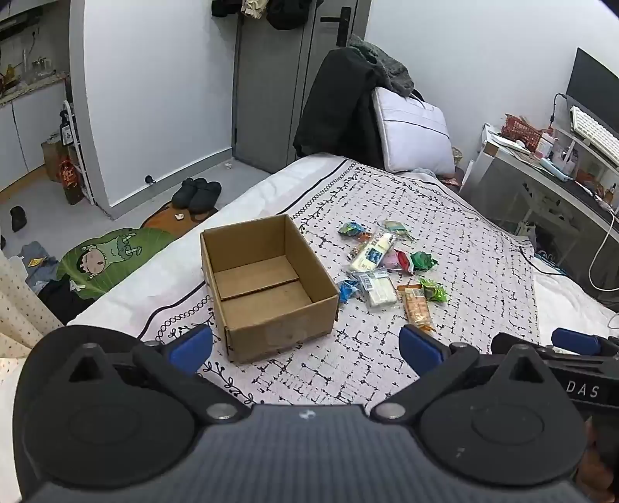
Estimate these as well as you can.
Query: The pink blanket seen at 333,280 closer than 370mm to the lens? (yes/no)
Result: I don't see the pink blanket anywhere in the frame.
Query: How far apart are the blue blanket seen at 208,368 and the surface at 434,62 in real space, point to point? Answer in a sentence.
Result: This image doesn't seem to have a blue blanket in it.
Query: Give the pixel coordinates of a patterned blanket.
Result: 484,271
